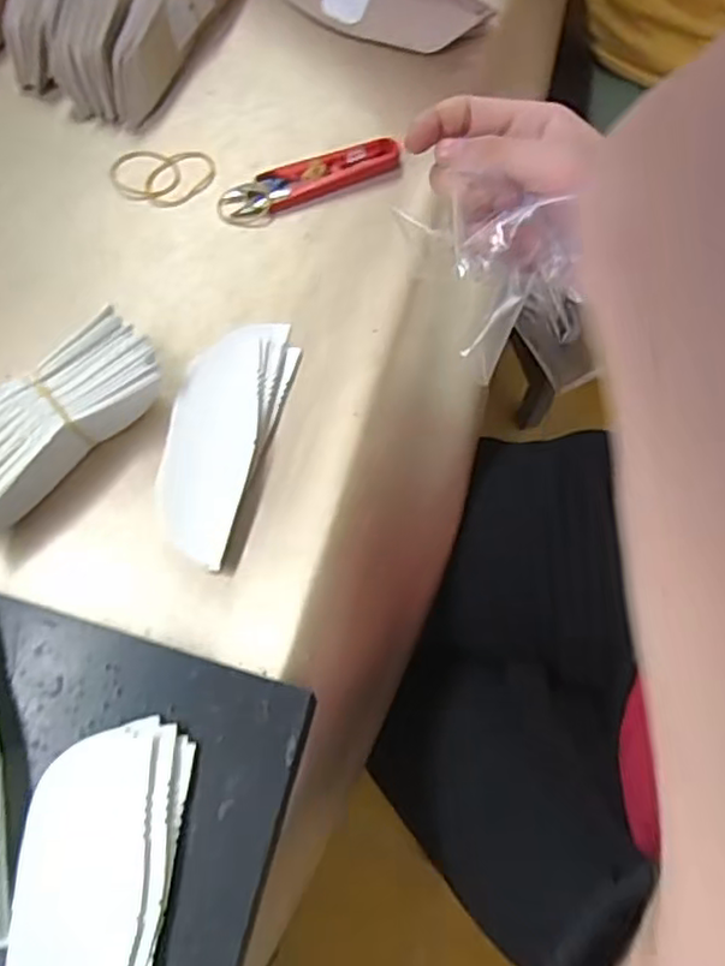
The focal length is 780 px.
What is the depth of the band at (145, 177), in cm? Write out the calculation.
Endpoints: (108, 175), (181, 175)
Actual size: about 5.0 cm
Apparent size = 181 - 108 = 73 px
Depth = focal length * actual size / apparent size = 780 * 5.0 / 73 = 53.4 cm
